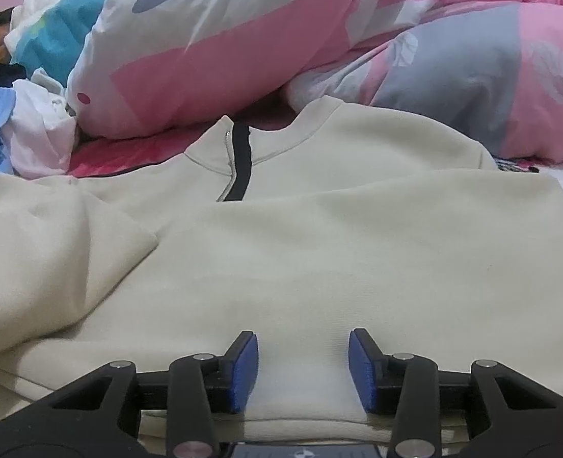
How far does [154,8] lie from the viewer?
1.049 ft

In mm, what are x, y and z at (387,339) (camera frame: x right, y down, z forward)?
(40, 42, 136)

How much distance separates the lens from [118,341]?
0.14 m

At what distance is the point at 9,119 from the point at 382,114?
43.5 centimetres

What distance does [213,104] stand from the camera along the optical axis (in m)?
0.42

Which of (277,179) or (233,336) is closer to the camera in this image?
(233,336)

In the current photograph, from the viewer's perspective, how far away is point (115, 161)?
446 millimetres

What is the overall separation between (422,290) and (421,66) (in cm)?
23.5

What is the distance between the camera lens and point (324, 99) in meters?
0.33

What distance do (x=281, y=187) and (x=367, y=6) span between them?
0.732 feet

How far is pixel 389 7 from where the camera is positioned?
1.115 ft

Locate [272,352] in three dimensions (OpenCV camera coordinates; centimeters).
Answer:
(-0.4, 4.5, 13.6)

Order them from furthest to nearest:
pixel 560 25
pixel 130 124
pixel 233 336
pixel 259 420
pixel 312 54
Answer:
pixel 130 124
pixel 312 54
pixel 560 25
pixel 233 336
pixel 259 420

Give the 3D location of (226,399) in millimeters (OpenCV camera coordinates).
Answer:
(-14, 42, 87)

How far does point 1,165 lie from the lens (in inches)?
13.20

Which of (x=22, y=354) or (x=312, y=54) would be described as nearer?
(x=22, y=354)

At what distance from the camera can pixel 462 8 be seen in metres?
0.35

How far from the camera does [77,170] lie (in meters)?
0.46

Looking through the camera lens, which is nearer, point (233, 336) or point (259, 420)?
point (259, 420)

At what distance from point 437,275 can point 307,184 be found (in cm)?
12.2

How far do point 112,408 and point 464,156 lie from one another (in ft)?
0.86

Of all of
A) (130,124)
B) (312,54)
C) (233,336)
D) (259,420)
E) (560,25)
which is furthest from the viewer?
(130,124)

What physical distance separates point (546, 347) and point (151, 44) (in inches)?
15.94
